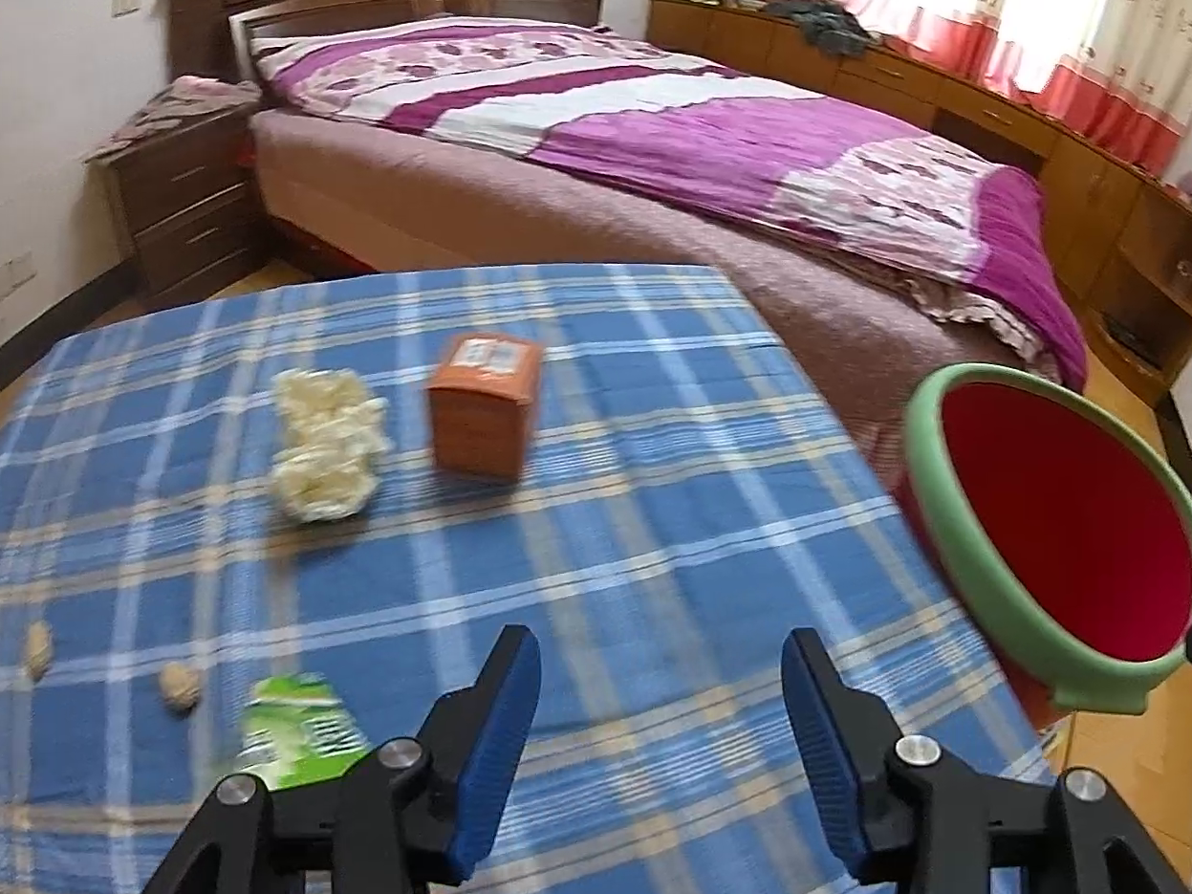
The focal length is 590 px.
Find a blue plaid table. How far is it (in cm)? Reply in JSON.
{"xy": [580, 546], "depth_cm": 24.6}
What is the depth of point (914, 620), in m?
0.249
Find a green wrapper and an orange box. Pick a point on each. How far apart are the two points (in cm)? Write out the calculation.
Green wrapper: at (298, 732), depth ≈ 14.8 cm
Orange box: at (485, 417), depth ≈ 23.4 cm
Difference in the image plane ≈ 11.5 cm
Depth difference = 23.4 - 14.8 = 8.6 cm
Distance = sqrt(difference in the image plane^2 + depth difference^2) = sqrt(11.5^2 + 8.6^2) = 14.4 cm
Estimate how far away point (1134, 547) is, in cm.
34.2
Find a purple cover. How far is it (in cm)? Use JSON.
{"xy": [676, 135], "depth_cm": 85.0}
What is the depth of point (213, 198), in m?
1.076
